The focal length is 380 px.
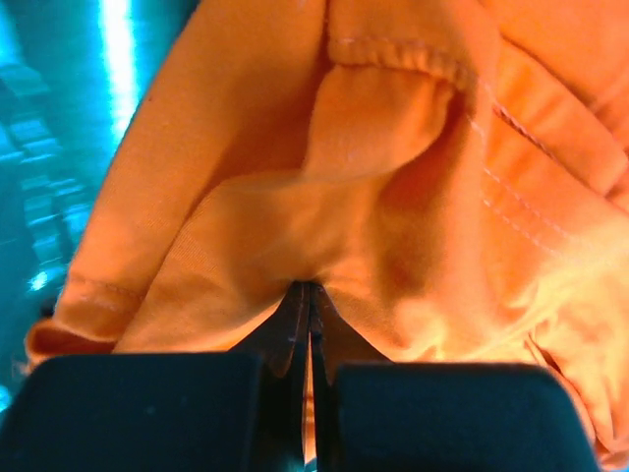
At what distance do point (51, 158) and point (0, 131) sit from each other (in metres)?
0.012

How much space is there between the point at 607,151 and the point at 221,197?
12.2cm

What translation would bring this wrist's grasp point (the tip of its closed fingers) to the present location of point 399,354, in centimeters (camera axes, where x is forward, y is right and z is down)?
(0.3, 3.5, 2.6)

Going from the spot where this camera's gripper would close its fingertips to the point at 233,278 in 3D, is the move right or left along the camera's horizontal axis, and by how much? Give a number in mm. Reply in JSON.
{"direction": "left", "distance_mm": 25}

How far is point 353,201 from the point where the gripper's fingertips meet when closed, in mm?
45

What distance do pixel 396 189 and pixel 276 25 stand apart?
5.7 centimetres

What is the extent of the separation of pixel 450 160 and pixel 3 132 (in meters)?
0.117

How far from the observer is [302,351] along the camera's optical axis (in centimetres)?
8.2

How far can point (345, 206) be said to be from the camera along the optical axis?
120mm

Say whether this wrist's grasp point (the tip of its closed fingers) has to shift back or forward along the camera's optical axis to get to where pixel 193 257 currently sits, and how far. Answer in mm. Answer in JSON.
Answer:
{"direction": "back", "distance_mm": 30}

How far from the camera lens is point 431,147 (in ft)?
0.359

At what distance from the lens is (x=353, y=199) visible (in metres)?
0.119

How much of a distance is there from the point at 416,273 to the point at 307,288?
0.122 ft

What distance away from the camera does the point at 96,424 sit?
30mm

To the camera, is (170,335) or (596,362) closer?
(170,335)

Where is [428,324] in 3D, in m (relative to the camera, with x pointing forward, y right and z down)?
(0.144, 0.042, 0.032)

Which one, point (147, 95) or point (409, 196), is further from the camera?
point (409, 196)

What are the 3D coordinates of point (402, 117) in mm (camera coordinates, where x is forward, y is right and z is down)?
(101, 23, -32)

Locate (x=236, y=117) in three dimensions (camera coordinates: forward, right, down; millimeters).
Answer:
(103, -21, -33)

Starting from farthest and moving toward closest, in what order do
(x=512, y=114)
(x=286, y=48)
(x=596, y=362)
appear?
(x=596, y=362) > (x=512, y=114) > (x=286, y=48)

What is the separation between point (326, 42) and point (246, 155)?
0.037 meters

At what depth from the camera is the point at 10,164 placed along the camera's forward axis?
0.332 feet

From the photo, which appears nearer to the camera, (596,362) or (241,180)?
(241,180)

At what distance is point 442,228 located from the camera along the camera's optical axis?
0.117m

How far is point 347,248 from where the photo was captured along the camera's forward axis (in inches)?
5.08

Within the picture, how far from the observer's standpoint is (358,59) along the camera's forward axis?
95 millimetres

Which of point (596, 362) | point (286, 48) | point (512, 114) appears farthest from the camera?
point (596, 362)
